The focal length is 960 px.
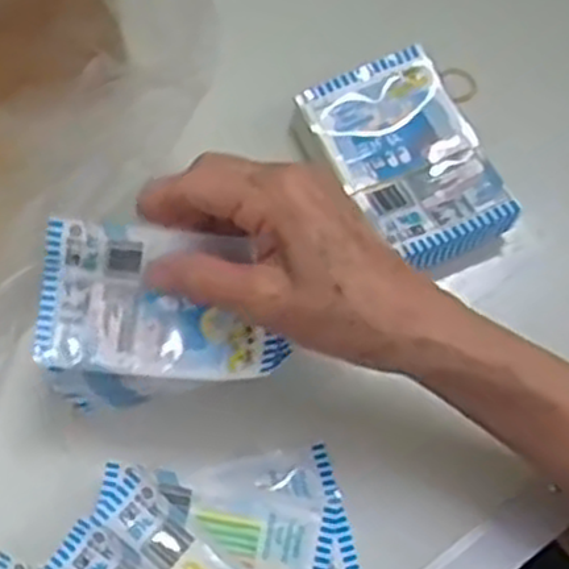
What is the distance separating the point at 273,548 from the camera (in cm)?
41.6

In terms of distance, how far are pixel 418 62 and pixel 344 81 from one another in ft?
0.123

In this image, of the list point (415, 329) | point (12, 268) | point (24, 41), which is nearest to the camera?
point (415, 329)

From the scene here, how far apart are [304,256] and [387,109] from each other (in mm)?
150

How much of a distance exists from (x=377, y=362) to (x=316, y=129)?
0.152 metres

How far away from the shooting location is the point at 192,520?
1.370 feet

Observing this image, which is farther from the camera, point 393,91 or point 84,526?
point 393,91

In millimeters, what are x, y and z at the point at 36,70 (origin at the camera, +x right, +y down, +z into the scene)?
(-109, -95, 415)

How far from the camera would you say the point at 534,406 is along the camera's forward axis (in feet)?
1.227

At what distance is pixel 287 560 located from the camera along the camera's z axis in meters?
0.415

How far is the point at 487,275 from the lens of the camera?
0.489 metres

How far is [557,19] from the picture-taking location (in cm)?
80.2

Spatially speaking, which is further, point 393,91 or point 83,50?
point 393,91

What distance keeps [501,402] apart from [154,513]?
153 mm

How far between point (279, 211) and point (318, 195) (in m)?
0.017

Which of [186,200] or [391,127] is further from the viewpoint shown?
[391,127]

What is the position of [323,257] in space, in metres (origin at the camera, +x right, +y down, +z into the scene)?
(0.014, -0.010, 0.367)

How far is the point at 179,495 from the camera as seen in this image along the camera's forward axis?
42.3 cm

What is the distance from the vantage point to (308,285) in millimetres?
365

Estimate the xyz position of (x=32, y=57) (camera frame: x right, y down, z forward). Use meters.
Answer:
(-0.110, -0.099, 0.410)

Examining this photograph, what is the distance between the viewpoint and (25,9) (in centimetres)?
38.9

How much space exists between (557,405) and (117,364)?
0.175m

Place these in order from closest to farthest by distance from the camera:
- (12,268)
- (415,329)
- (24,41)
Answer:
(415,329)
(24,41)
(12,268)
